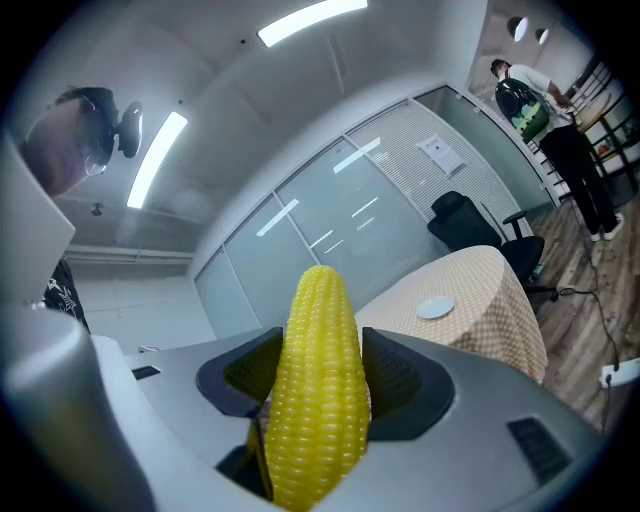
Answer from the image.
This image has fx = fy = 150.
Could you estimate how far pixel (247, 136) is from the camera?
The scene depth at pixel (247, 136) is 1.83 m.

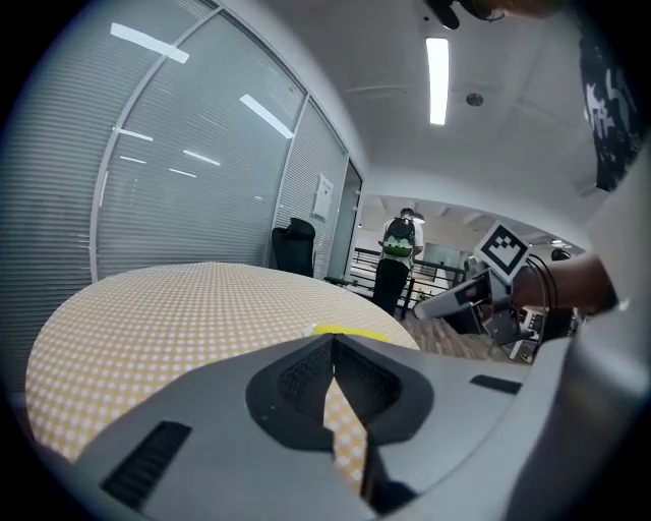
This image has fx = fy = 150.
Could you estimate how far pixel (442, 259) is from the camera?
The scene depth at pixel (442, 259) is 3.40 m.

